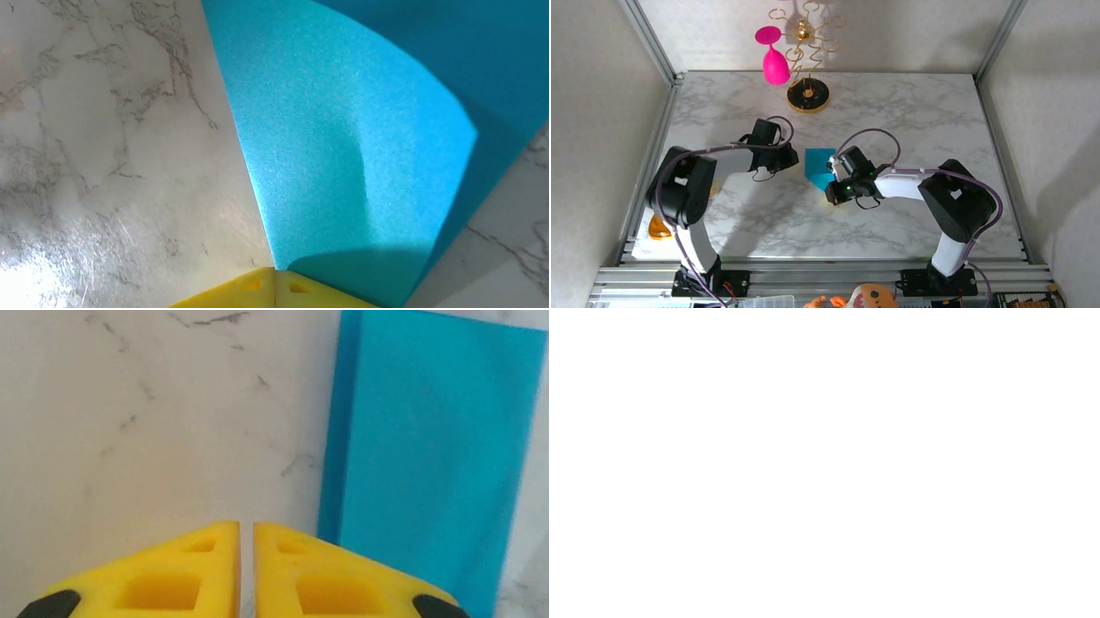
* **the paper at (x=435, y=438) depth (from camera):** 13.6 cm
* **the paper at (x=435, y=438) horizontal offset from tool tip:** right by 5.5 cm
